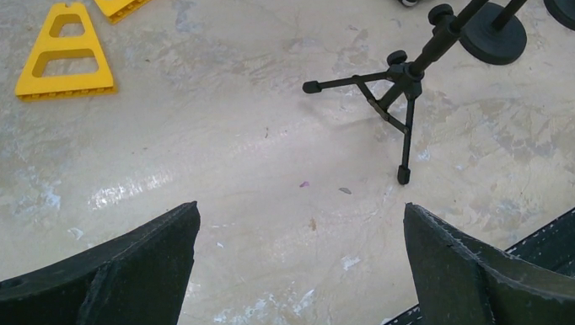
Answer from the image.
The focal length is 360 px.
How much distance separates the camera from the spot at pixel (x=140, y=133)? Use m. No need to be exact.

0.42 metres, roughly.

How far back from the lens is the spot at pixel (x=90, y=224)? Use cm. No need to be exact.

Around 38 centimetres.

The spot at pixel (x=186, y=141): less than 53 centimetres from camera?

yes

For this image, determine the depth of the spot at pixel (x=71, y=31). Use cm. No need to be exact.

It's roughly 45 centimetres from the lens.

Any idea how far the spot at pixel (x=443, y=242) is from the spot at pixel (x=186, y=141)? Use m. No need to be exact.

About 0.36 metres.

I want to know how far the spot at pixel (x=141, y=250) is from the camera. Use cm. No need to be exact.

Somewhere near 10 centimetres.

